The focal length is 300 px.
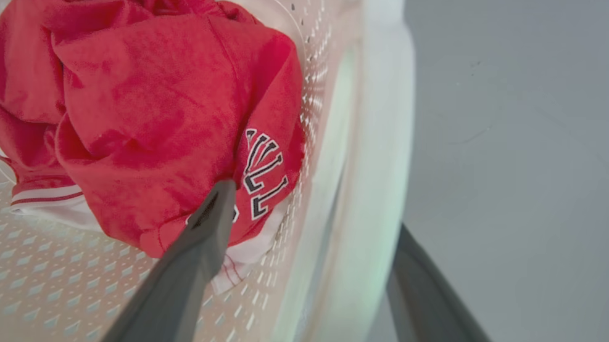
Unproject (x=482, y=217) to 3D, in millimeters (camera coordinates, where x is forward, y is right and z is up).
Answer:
(239, 136, -35)

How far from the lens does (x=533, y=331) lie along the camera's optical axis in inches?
10.08

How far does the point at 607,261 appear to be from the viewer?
239 mm

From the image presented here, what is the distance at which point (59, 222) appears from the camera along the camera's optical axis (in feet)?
0.655

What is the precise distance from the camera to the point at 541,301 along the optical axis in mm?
250

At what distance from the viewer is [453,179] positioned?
234mm

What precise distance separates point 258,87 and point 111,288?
5.97 inches

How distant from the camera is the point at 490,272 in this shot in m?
0.247

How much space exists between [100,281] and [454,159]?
0.834 ft

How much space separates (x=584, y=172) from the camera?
0.226m

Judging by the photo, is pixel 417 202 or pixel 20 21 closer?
pixel 20 21

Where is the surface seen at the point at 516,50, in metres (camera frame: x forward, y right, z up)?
(0.211, 0.144, 0.082)

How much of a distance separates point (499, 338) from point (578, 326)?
0.213ft

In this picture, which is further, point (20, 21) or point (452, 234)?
point (452, 234)

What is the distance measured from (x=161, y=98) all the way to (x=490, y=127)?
219 millimetres

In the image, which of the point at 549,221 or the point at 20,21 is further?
the point at 549,221

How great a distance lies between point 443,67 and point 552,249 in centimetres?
16.6

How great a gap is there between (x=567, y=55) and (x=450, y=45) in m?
0.079

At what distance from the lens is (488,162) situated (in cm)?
22.9

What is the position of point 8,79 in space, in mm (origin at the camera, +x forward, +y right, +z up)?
(185, -195, 60)

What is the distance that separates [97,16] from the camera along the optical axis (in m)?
0.159
